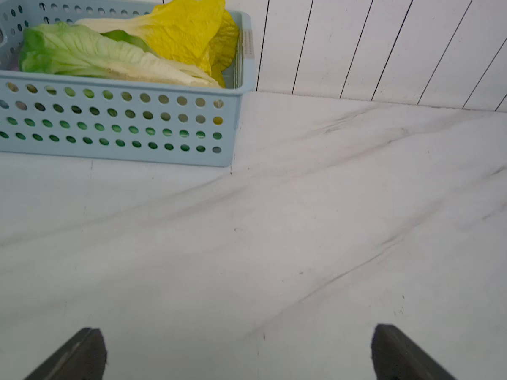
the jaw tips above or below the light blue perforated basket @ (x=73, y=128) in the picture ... Below.
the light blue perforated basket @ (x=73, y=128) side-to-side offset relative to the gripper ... Left: 5.5 in.
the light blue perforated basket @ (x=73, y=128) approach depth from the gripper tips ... 7.3 in.
